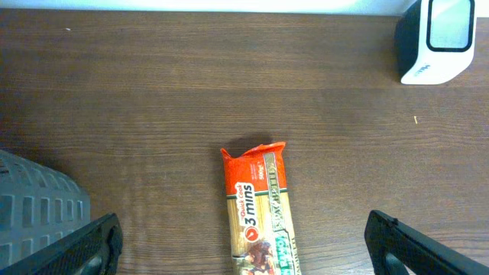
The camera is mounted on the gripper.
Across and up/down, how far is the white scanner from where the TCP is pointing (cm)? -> 28.5 cm right, 4.9 cm up
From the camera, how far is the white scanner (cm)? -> ~37.1 cm
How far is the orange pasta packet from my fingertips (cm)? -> ~23.4 cm
